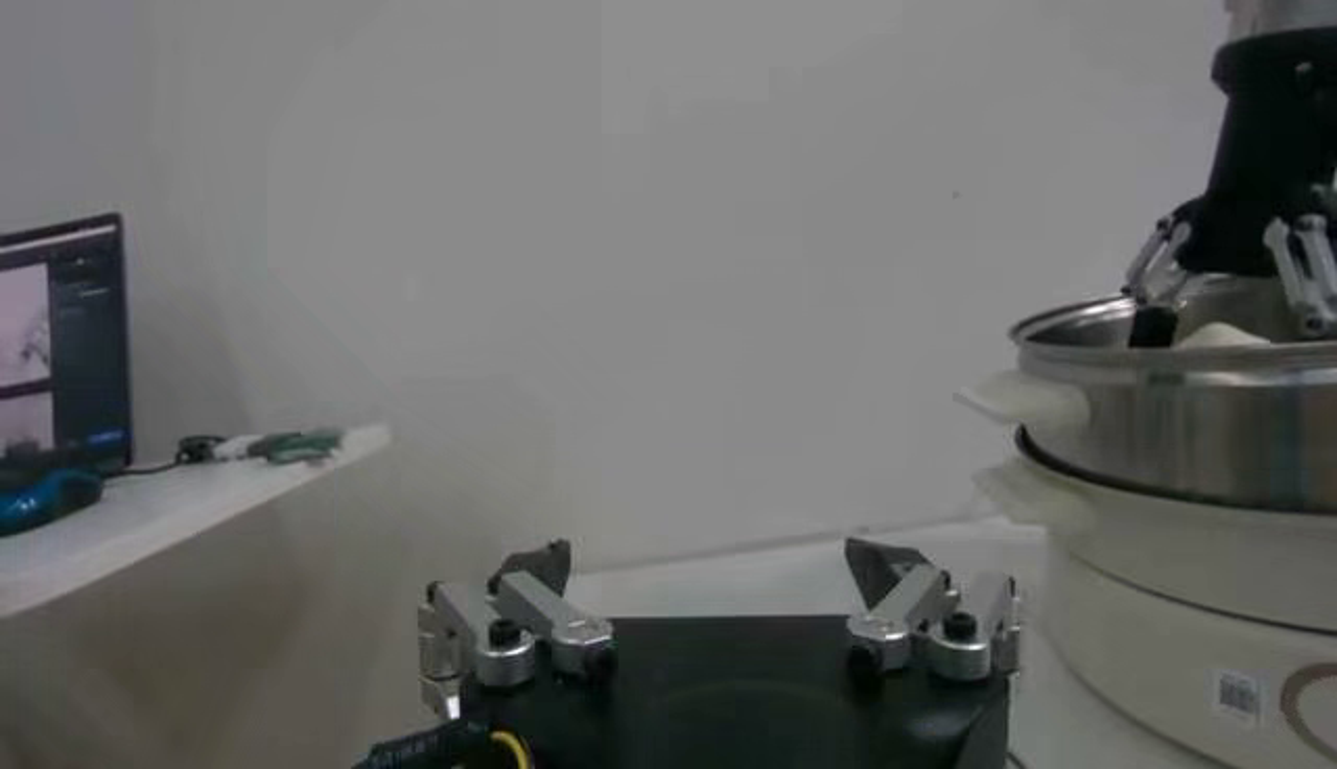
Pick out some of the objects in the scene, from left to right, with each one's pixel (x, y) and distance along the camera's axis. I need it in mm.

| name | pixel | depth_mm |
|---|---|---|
| blue computer mouse | [59, 494] | 451 |
| black laptop | [65, 402] | 648 |
| stainless steel steamer pot | [1246, 425] | 293 |

